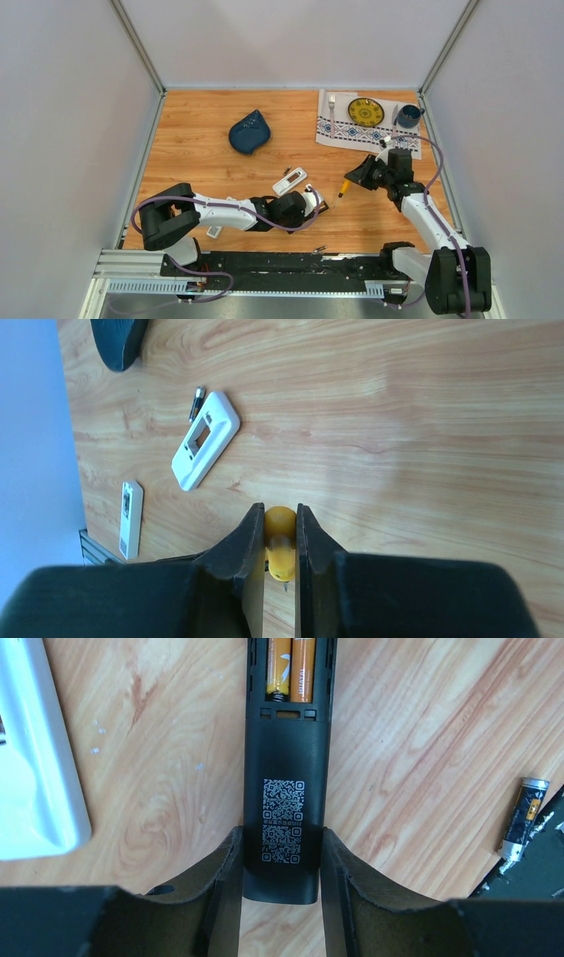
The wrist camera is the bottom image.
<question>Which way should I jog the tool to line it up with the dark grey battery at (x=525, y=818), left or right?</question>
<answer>Right!</answer>
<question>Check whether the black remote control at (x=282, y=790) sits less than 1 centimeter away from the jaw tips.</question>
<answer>no</answer>
